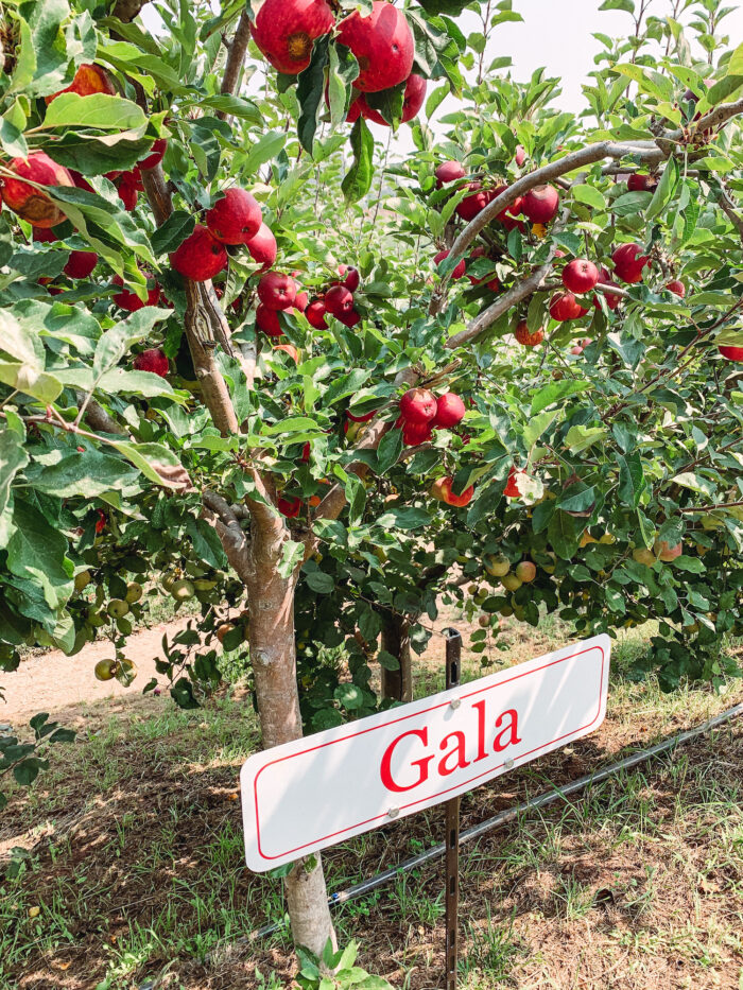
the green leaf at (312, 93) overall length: 10 centimeters
